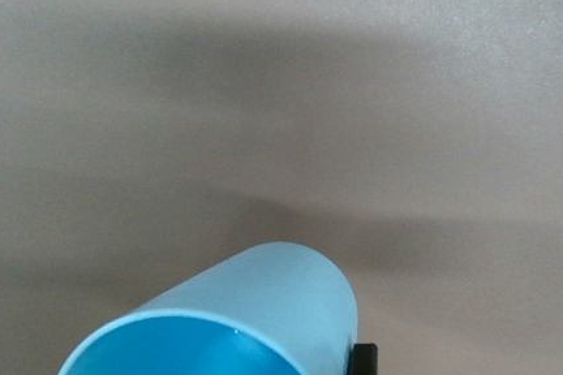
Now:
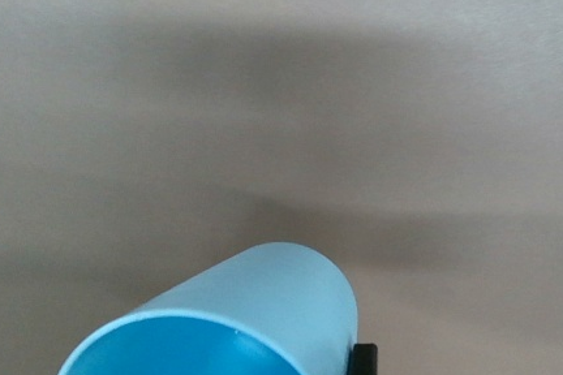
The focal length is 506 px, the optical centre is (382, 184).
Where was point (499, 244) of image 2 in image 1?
[424, 242]
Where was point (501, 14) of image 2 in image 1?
[424, 7]
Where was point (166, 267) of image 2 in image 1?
[77, 262]
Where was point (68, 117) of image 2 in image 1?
out of view
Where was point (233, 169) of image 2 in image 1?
[148, 160]
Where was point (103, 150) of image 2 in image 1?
[7, 136]
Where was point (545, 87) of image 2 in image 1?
[469, 83]
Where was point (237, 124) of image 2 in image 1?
[152, 112]
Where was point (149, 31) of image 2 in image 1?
[56, 11]
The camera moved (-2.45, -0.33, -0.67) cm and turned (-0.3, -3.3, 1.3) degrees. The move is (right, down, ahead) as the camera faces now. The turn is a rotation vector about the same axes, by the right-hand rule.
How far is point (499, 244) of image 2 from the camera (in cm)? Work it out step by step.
In image 1: (424, 242)
Lens distortion: small
Without the rotation = (424, 242) rotated by (0.3, 3.3, -1.3) degrees = (455, 238)
Parallax in x = 455 - 499 = -44 px
Pixels from centre = 455 - 382 = 73 px
Depth = (focal length * move right - pixels from centre * move ahead) / parallax = (506 * (-2.45) - 73 * (-0.67)) / (-44) = (-1239.7 - (-48.91)) / (-44) = -1190.79 / (-44) = 27.1 cm
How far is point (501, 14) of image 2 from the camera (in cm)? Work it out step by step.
In image 1: (424, 7)
Lens distortion: small
Without the rotation = (424, 7) rotated by (0.3, 3.3, -1.3) degrees = (450, 2)
Parallax in x = 450 - 501 = -51 px
Pixels from centre = 450 - 382 = 68 px
Depth = (focal length * move right - pixels from centre * move ahead) / parallax = (506 * (-2.45) - 68 * (-0.67)) / (-51) = (-1239.7 - (-45.56)) / (-51) = -1194.14 / (-51) = 23.4 cm
